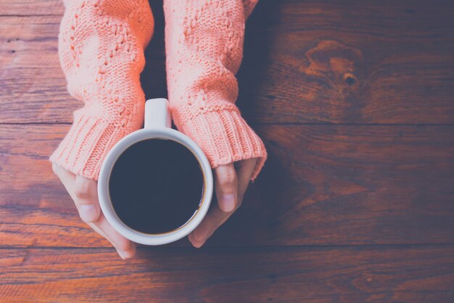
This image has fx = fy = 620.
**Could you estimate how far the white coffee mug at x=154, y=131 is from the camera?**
The camera is 50.0 cm from the white coffee mug at x=154, y=131.

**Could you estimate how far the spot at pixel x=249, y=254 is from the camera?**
The camera is 61.6 cm from the spot at pixel x=249, y=254.

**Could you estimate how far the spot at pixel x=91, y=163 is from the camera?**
The camera is 52.3 cm from the spot at pixel x=91, y=163.

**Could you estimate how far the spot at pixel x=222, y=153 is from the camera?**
The camera is 53.5 cm from the spot at pixel x=222, y=153.

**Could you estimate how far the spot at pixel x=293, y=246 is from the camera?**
The camera is 62.0 cm from the spot at pixel x=293, y=246.

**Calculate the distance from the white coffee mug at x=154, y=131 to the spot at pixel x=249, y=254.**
I'd say 18.4 cm.

